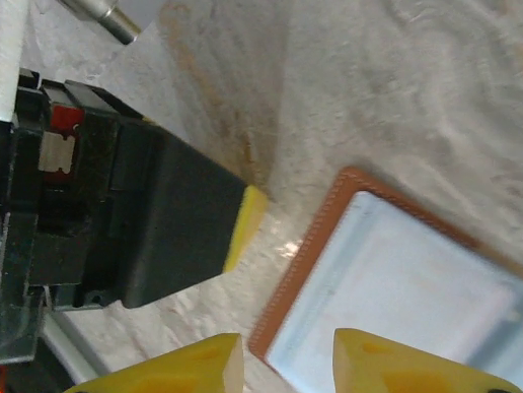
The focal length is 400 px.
If I'm looking through this camera, how far away is the card holder at [415, 301]?
[1] 10.2 cm [2] 15.8 cm [3] 6.6 cm [4] 24.5 cm
2
The card holder at [415, 301] right of the gripper?
[1] No [2] Yes
2
